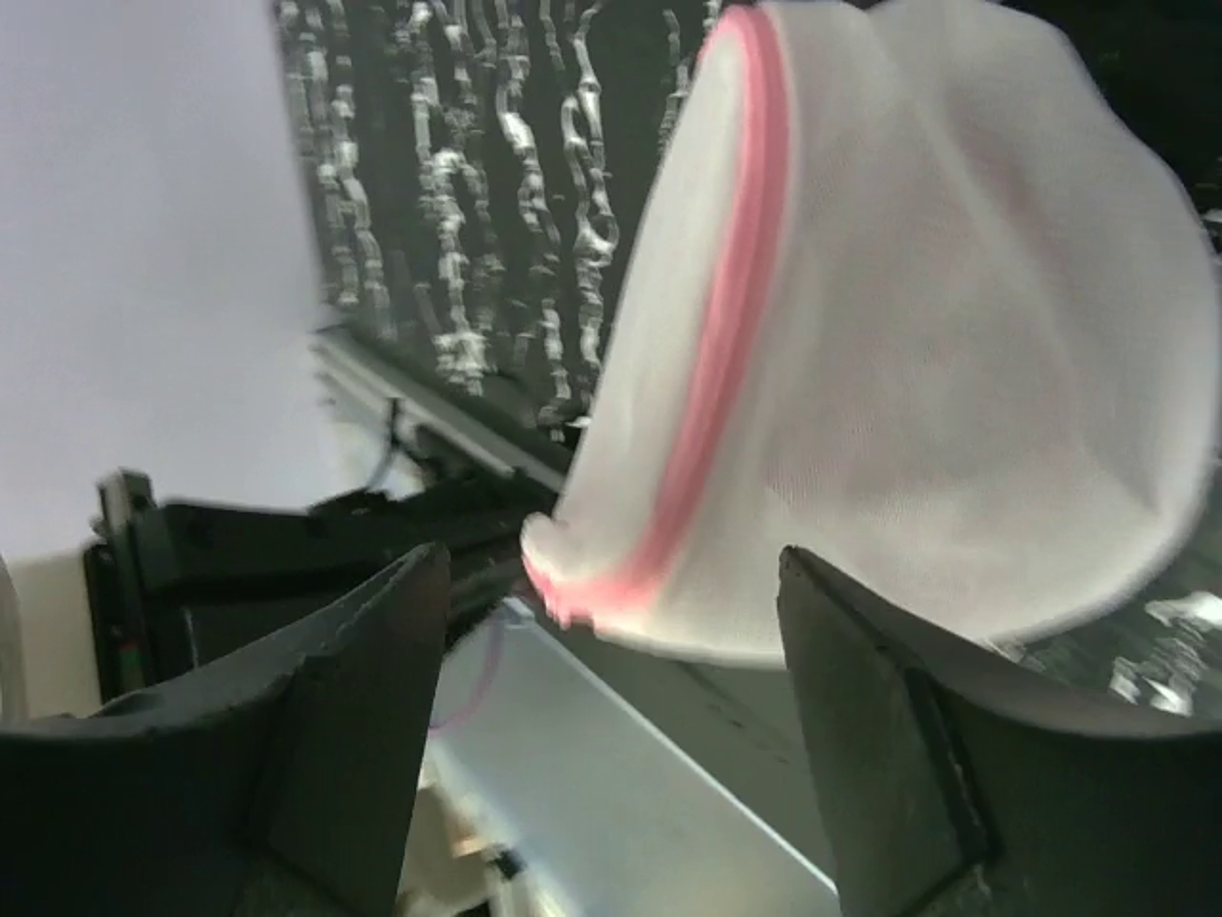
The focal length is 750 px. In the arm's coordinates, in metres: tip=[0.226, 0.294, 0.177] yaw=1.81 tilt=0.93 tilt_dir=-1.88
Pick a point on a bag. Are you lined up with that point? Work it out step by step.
Bag: pixel (913, 352)
Where the gripper would land if it went straight down: (832, 457)
Error right in the image ~ 0.000 m
Error up in the image ~ 0.022 m
Image right, in the arm's axes = (cos(yaw), sin(yaw)) = (cos(1.81), sin(1.81)) = (-0.237, 0.972)
Image up, in the arm's axes = (-sin(yaw), cos(yaw)) = (-0.972, -0.237)
Move = error right * image right + error up * image up = 0.000 * (-0.237, 0.972) + 0.022 * (-0.972, -0.237) = (-0.021, -0.005) m
Target = tip + move = (0.226, 0.294) + (-0.021, -0.005) = (0.205, 0.289) m
Distance to move = sqrt((-0.021)**2 + (-0.005)**2) = 0.022 m
Lined up (within 0.02 m)? 0.022 >= 0.02, so no
